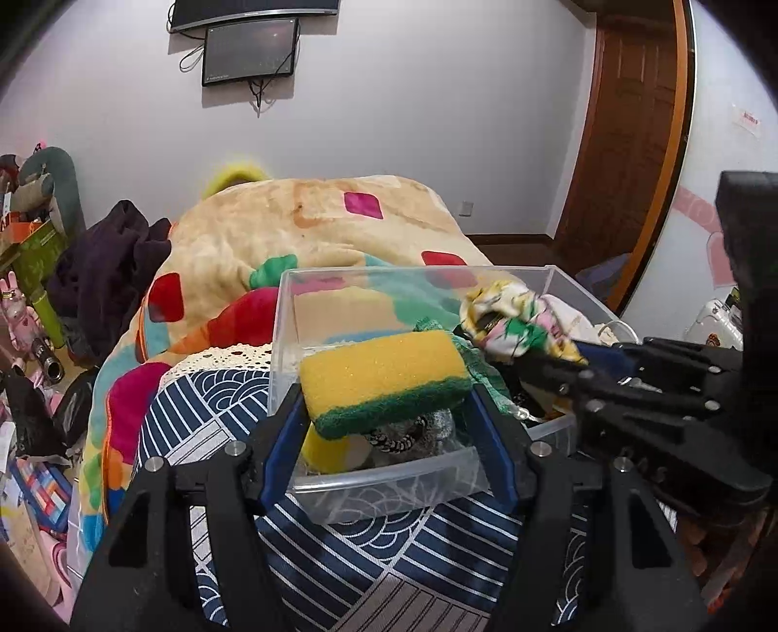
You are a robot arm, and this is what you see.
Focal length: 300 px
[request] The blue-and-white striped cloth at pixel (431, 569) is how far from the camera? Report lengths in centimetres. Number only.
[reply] 11.5
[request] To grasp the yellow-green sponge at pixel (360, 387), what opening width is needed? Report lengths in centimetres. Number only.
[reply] 3.2
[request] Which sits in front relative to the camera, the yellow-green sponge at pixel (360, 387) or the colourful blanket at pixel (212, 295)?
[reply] yellow-green sponge
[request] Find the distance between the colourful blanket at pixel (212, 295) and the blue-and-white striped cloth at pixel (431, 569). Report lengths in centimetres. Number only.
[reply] 49.5
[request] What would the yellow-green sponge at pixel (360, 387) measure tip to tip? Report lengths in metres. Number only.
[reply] 0.060
